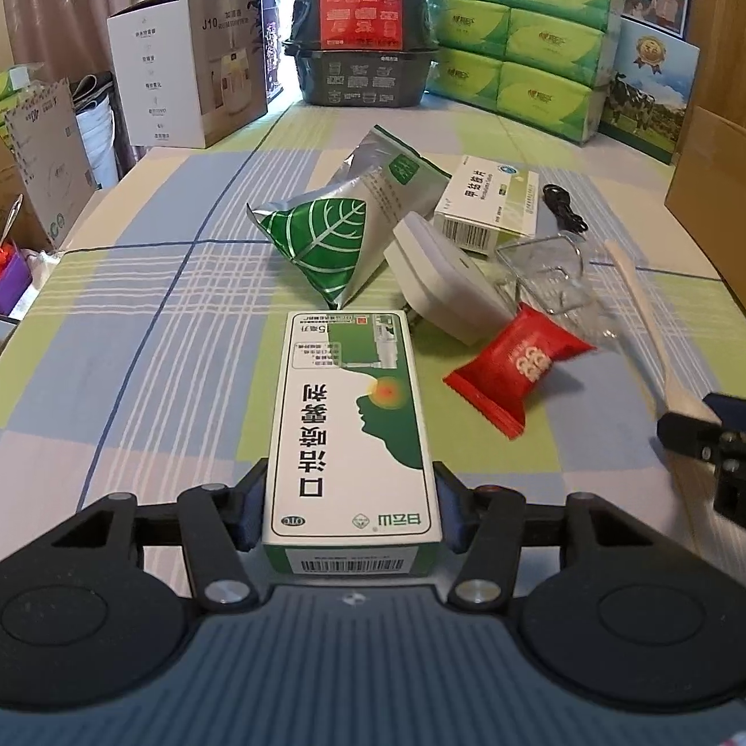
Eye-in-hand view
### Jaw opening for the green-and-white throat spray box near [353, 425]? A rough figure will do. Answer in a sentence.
The breadth of the green-and-white throat spray box near [353, 425] is about 2 inches.

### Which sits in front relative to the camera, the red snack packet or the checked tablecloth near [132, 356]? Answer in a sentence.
Comparing how far the red snack packet and the checked tablecloth are from the camera, the nearer is the red snack packet.

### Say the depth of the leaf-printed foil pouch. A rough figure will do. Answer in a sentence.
The leaf-printed foil pouch has a depth from the camera of 10 inches.

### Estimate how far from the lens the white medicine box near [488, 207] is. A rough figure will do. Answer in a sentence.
The depth of the white medicine box near [488, 207] is 11 inches.

